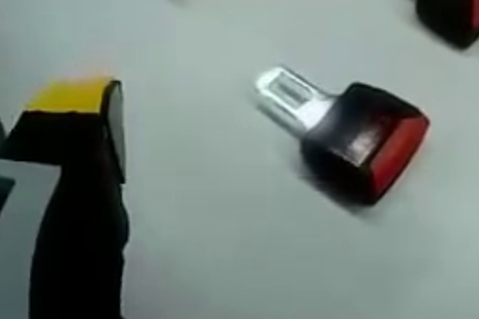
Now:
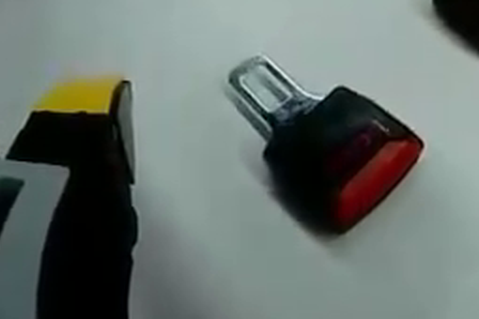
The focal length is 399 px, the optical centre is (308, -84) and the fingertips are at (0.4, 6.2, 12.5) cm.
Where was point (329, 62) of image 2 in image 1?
[336, 66]
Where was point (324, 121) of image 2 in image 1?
[345, 112]
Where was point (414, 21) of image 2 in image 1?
[399, 27]
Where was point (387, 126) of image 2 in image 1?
[401, 110]
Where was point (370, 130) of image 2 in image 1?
[388, 115]
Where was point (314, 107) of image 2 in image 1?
[335, 102]
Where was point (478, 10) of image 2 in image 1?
[455, 15]
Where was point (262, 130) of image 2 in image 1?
[288, 125]
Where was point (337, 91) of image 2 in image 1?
[353, 86]
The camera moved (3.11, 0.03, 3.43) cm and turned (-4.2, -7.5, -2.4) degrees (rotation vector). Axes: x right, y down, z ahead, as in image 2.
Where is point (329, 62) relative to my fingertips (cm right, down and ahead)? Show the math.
Match in image 1: (336, 66)
Lens distortion: small
With the camera's turn undone = (336, 66) rotated by (4.2, 7.5, 2.4) degrees = (382, 38)
Shift in x = 382 - 329 = 53 px
Pixels from centre = 382 - 308 = 74 px
Depth = (focal length × move right - pixels from centre × move ahead) / shift = (399 × 3.11 - 74 × 3.43) / 53 = (1240.89 - 253.82) / 53 = 987.07 / 53 = 18.6 cm
Right of the camera ≈ 1.0 cm
Down from the camera ≈ 7.2 cm
Offset = (right, down, depth) - fingertips = (1.0, 7.2, 18.6) - (0.4, 6.2, 12.5) = (0.6, 1.0, 6.1) cm
Between the fingers? no
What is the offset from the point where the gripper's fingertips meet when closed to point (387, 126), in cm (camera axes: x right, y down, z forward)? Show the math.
Match in image 1: (401, 110)
Lens distortion: large, but it has little effect on this depth
With the camera's turn undone = (401, 110) rotated by (4.2, 7.5, 2.4) degrees = (446, 86)
Shift in x = 446 - 387 = 59 px
Pixels from centre = 446 - 308 = 138 px
Depth = (focal length × move right - pixels from centre × move ahead) / shift = (399 × 3.11 - 138 × 3.43) / 59 = (1240.89 - 473.34) / 59 = 767.55 / 59 = 13.0 cm
Right of the camera ≈ 2.9 cm
Down from the camera ≈ 7.8 cm
Offset = (right, down, depth) - fingertips = (2.9, 7.8, 13.0) - (0.4, 6.2, 12.5) = (2.5, 1.6, 0.5) cm
Between the fingers? maybe
